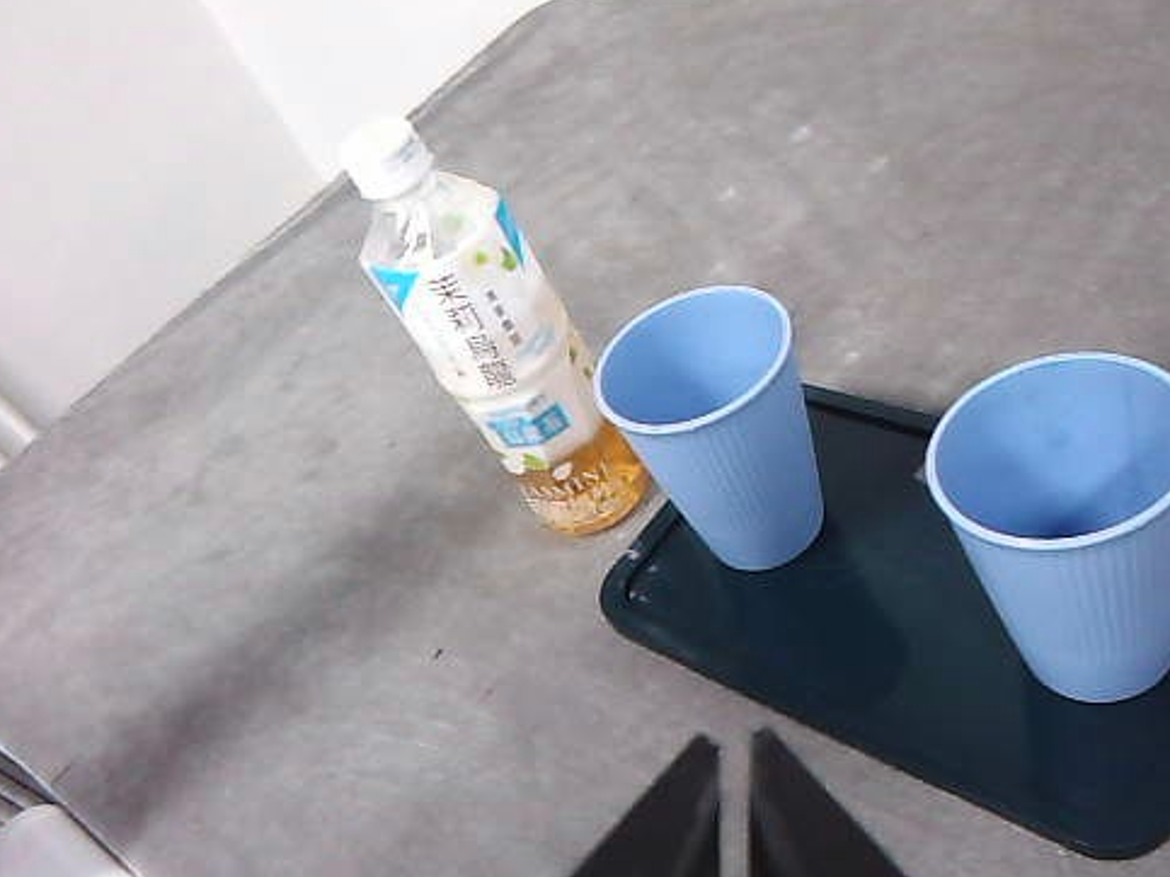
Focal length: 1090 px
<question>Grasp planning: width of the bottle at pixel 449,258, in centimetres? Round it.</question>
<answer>6cm</answer>
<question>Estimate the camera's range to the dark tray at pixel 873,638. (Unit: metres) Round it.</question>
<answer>0.44m</answer>
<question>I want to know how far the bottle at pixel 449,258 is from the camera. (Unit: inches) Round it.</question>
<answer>17in</answer>
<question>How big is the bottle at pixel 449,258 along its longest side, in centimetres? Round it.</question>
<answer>21cm</answer>
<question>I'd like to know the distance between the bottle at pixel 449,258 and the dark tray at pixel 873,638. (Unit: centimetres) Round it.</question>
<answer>23cm</answer>
